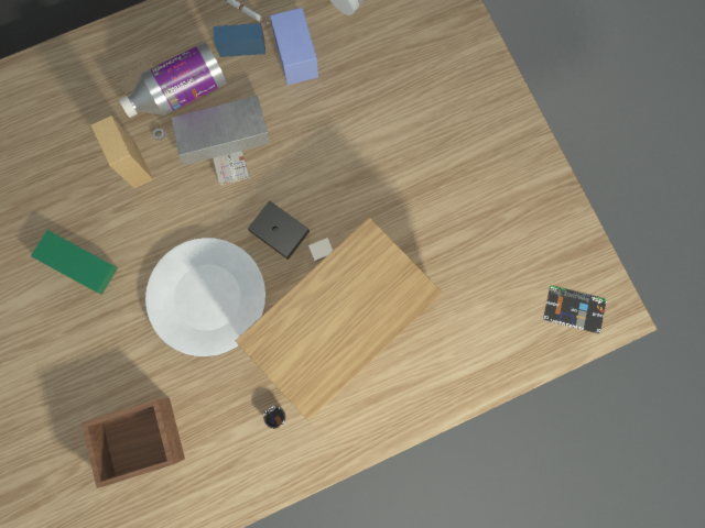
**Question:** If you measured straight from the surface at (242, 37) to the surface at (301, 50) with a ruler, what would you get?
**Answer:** 9.4 cm

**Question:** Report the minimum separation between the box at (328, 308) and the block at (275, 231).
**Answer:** 5.1 cm

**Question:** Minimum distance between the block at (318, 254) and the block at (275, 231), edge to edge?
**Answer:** 1.4 cm

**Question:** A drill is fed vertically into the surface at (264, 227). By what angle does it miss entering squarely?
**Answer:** 0 degrees

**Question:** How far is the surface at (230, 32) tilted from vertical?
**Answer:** 90 degrees

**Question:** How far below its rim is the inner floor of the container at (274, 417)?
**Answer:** 2.0 cm

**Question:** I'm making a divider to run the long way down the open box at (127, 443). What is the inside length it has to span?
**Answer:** 9.0 cm

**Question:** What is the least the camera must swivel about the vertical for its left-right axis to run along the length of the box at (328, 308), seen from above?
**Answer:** 43 degrees

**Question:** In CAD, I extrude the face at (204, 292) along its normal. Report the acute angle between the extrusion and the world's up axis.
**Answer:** 0 degrees

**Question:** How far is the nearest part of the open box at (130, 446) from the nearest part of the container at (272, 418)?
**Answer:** 12.4 cm

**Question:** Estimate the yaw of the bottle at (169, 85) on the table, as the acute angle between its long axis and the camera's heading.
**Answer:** 57 degrees

